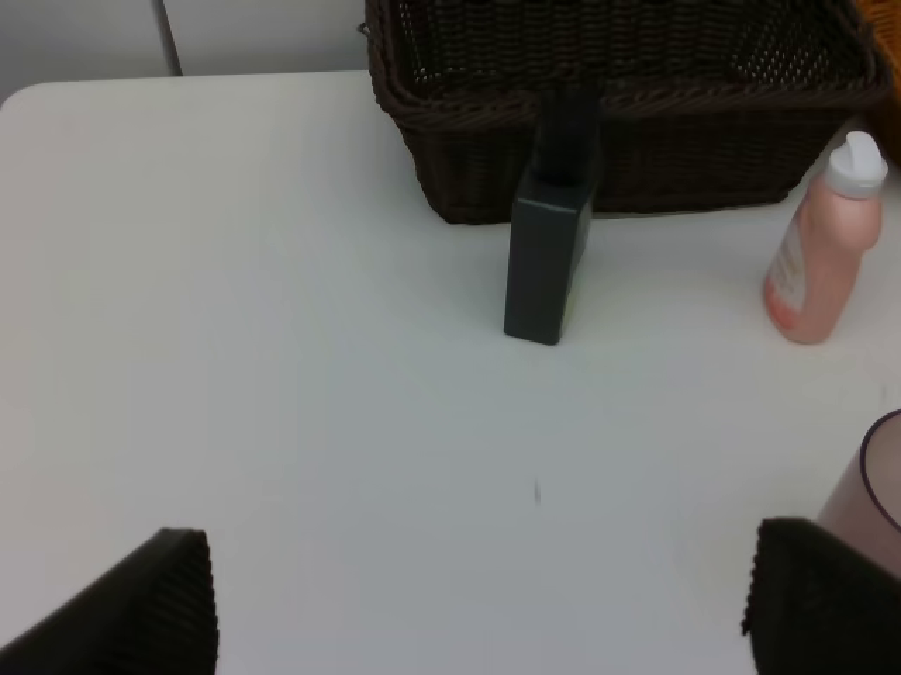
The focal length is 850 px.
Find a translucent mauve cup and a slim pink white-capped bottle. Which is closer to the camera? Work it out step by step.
Translucent mauve cup: pixel (862, 513), depth ~ 32.9 cm
Slim pink white-capped bottle: pixel (836, 224), depth ~ 42.5 cm
Comparison: 32.9 < 42.5
Answer: translucent mauve cup
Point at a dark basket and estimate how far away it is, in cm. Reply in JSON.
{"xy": [727, 92], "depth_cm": 47.4}
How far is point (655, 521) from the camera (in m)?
0.415
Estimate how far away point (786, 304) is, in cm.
48.1
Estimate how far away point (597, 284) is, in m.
0.518
